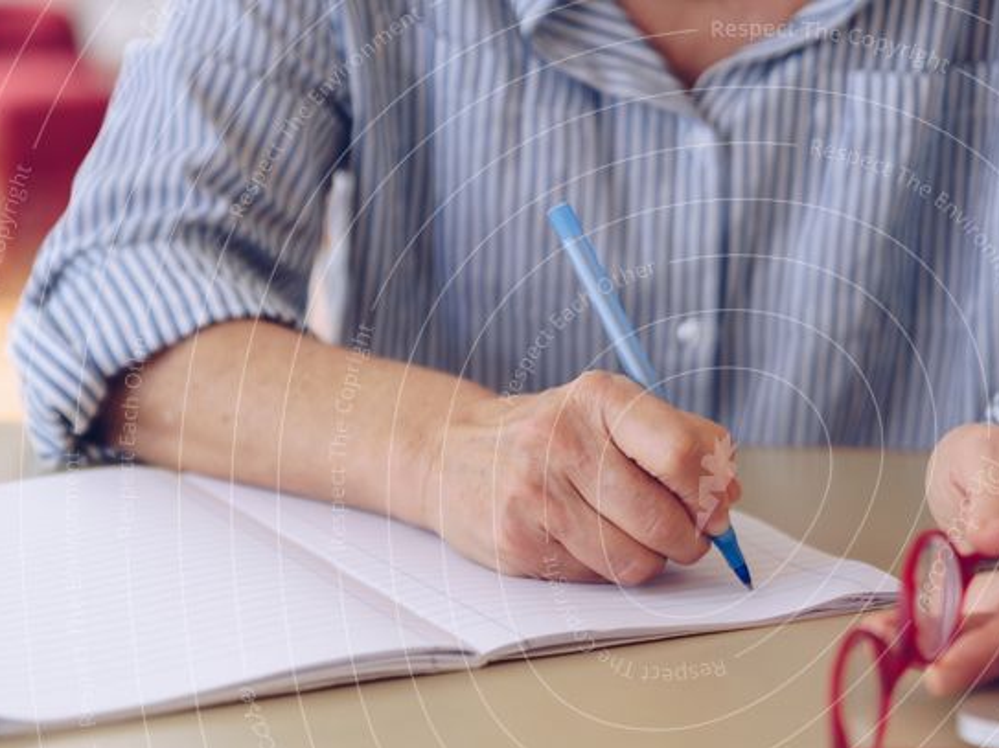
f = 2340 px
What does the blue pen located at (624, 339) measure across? About 0.9 cm, judging by the image.
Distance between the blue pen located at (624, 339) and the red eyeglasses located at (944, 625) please roughly 20.2 cm
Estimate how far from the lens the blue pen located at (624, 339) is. Close to 81.3 cm.
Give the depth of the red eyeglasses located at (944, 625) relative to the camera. The camera is 66.3 cm from the red eyeglasses located at (944, 625).
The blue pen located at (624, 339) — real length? It comes to about 15.1 cm.
